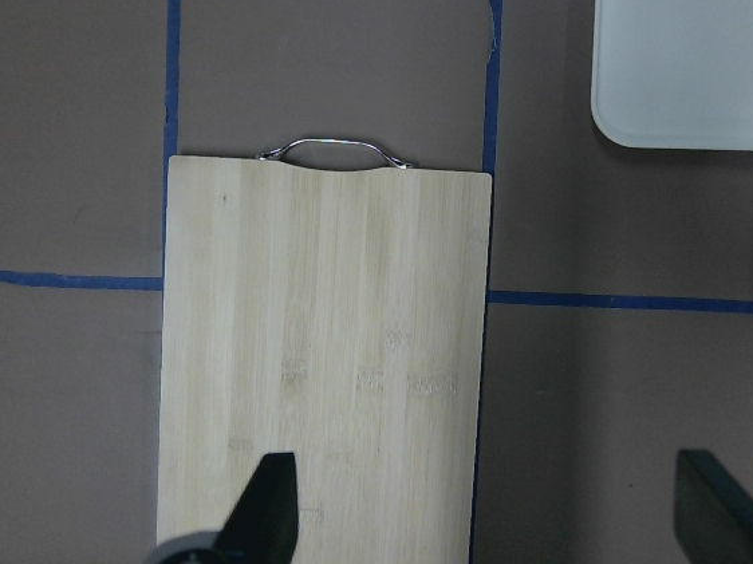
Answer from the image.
Along the gripper's forward direction, how far do the fingertips have left to the bamboo cutting board located at (322, 350)?
=> 31 cm
Is the gripper currently to the right of the bamboo cutting board located at (322, 350), so that it must move left?
=> yes
